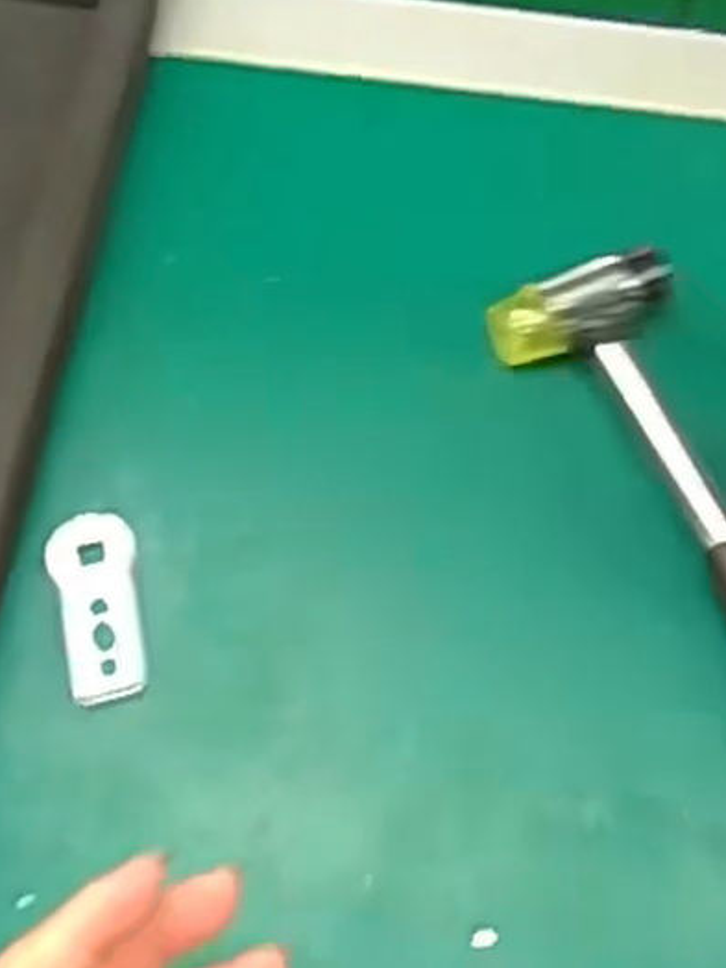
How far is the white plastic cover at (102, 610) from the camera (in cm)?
42.3
